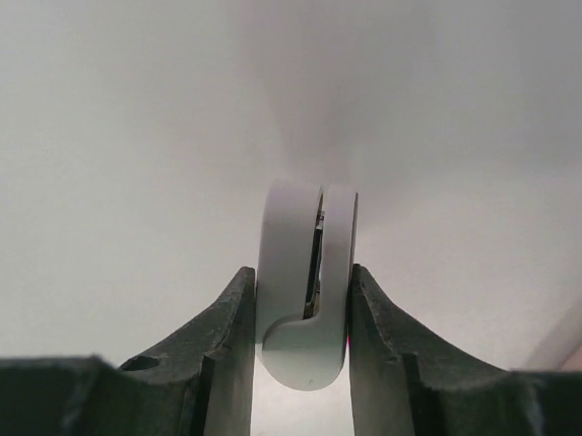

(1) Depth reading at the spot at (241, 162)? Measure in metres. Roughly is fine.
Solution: ~0.20 m
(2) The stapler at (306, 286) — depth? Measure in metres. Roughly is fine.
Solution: ~0.12 m
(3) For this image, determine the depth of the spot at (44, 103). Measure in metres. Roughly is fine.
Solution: ~0.22 m
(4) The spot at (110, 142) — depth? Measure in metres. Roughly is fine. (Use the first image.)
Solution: ~0.22 m
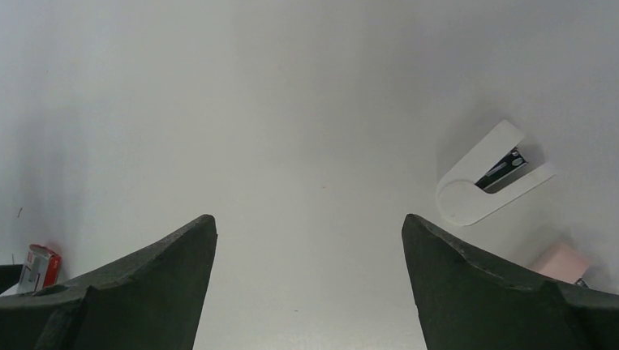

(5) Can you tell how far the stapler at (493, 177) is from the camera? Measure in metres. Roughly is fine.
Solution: ~0.20 m
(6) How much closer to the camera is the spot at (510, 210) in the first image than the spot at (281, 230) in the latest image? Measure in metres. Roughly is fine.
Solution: 0.10 m
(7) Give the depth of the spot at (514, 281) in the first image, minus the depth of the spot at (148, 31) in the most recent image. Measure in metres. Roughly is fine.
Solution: -0.16 m
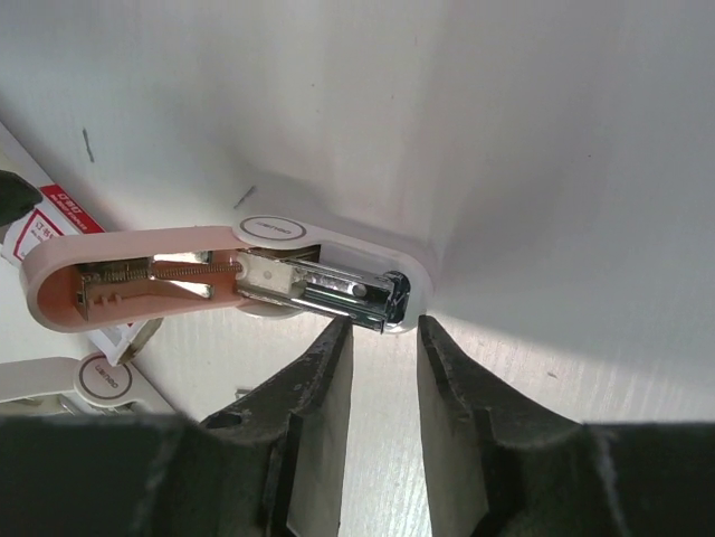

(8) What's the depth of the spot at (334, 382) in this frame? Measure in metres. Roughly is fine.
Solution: ~0.10 m
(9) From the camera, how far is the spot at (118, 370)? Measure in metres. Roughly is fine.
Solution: ~0.21 m
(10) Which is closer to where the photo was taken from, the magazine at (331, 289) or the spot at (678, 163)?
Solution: the spot at (678, 163)
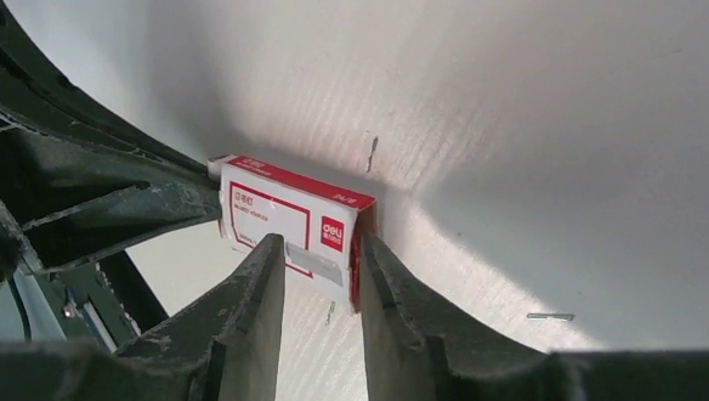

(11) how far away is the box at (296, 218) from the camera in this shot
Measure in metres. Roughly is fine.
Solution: ~0.18 m
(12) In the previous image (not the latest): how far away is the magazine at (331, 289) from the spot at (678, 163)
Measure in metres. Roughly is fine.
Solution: ~0.10 m
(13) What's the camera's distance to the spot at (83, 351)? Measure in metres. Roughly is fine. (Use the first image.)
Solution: ~0.25 m
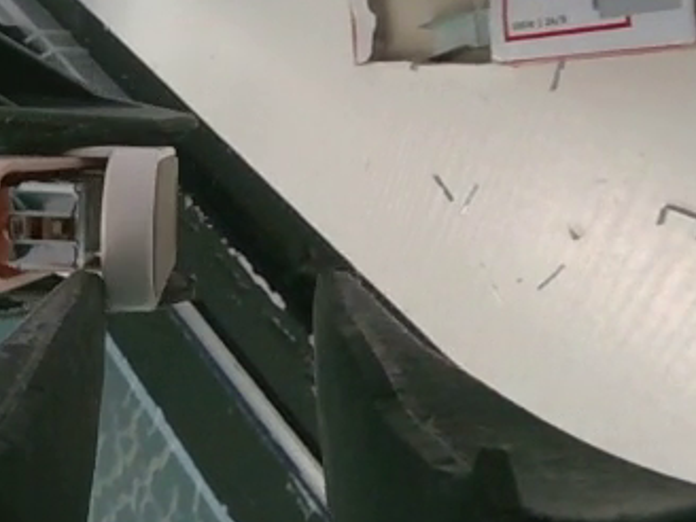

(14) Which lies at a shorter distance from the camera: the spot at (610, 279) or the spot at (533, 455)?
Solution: the spot at (533, 455)
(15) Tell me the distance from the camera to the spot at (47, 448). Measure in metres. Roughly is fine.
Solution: ~0.09 m
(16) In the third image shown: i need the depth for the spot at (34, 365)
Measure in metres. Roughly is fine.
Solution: ~0.20 m
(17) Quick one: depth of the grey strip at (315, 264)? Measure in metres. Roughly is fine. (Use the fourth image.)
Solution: ~0.18 m
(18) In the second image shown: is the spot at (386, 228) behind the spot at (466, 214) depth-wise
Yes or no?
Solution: yes
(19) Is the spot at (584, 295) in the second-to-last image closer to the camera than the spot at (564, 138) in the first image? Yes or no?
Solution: yes
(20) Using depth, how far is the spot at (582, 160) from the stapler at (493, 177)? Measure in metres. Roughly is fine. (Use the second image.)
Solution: ~0.05 m
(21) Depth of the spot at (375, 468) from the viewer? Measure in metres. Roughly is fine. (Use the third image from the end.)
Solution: ~0.19 m
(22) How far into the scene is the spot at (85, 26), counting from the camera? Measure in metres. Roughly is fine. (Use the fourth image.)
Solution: ~0.28 m
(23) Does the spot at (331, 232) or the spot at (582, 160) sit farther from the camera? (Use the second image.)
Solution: the spot at (331, 232)
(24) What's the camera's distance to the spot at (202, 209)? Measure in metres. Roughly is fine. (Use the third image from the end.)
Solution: ~0.18 m
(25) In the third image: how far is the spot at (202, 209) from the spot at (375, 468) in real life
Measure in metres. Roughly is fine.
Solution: ~0.12 m
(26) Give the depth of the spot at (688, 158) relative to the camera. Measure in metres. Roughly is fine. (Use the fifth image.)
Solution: ~0.27 m
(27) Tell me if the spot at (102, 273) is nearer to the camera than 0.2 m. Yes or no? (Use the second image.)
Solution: yes
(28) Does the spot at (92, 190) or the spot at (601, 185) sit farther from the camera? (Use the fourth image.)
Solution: the spot at (92, 190)
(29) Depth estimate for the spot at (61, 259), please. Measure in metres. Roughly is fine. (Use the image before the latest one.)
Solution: ~0.20 m
